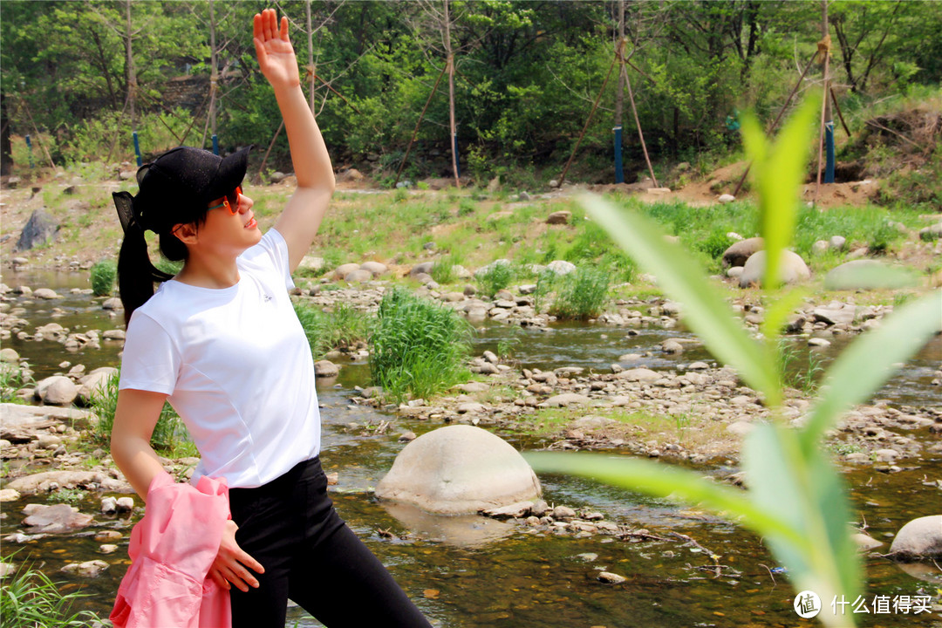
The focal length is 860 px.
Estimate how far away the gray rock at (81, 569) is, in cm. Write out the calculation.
Edge pixels: (62, 571), (109, 565)
True size ≈ 24.5 cm
Size in the image = √((109 − 62)² + (571 − 565)²) = 47 px
Depth = focal length × true size / size in the image = 860 × 24.5 / 47 = 448.3 cm
